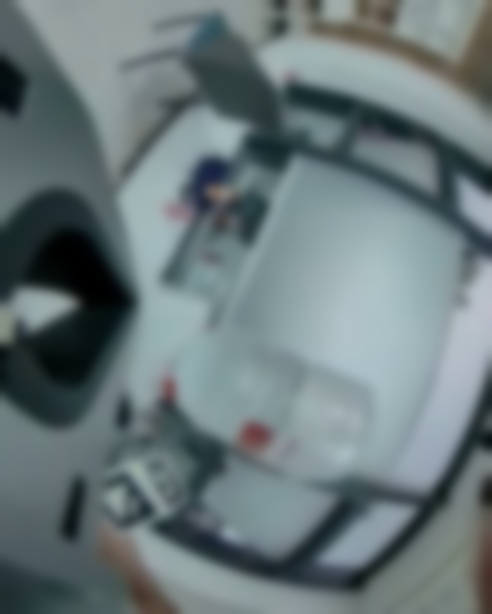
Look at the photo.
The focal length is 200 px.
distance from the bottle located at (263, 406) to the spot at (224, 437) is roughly 12.6 cm
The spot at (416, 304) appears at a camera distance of 91.6 cm.
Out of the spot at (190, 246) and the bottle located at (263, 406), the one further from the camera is the spot at (190, 246).
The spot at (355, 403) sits 35.1 cm from the camera.
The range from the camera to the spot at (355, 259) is 100.6 cm.
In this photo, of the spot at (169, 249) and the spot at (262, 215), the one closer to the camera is the spot at (169, 249).
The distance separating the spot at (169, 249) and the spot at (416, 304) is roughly 141.7 cm.
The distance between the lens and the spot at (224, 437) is 37.4 cm.
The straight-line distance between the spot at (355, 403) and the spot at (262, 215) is 117.6 cm.
